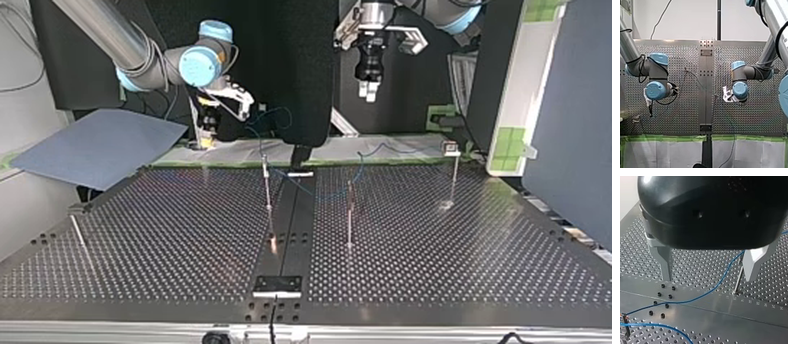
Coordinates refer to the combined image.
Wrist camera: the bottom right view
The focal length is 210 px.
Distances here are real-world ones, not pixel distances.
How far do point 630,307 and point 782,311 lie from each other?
1.264 feet

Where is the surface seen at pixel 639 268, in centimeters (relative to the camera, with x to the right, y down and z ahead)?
(-19.2, 2.4, 62.1)

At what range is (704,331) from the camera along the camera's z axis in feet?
1.604

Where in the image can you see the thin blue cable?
[721, 280]

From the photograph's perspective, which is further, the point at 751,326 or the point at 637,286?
the point at 637,286

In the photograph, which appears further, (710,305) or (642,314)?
(710,305)

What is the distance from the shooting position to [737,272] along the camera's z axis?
64.7cm

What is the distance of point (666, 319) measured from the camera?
19.77 inches

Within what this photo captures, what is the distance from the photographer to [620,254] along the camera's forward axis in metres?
0.657

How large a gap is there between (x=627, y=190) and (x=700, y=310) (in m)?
1.468

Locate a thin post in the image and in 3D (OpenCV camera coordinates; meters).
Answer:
[738, 281], at (0.090, 0.055, 0.554)

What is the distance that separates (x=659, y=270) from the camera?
619 millimetres

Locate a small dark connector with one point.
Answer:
(627, 328)

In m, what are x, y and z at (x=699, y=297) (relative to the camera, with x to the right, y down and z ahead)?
(-0.012, 0.099, 0.559)

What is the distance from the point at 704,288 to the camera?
586 millimetres

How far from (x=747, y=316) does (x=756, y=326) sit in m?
0.031

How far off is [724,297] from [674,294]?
0.135 metres

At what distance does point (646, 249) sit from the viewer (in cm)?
68.8

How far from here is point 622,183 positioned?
165.8 centimetres

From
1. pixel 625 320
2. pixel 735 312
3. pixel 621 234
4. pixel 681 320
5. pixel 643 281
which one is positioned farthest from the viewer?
pixel 621 234
